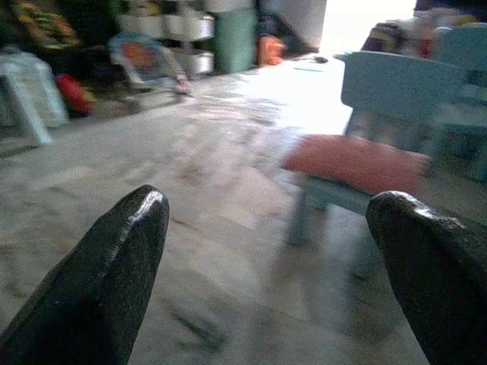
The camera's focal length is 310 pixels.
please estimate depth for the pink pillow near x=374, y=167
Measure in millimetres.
947 mm
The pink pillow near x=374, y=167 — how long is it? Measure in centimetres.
38.9 cm
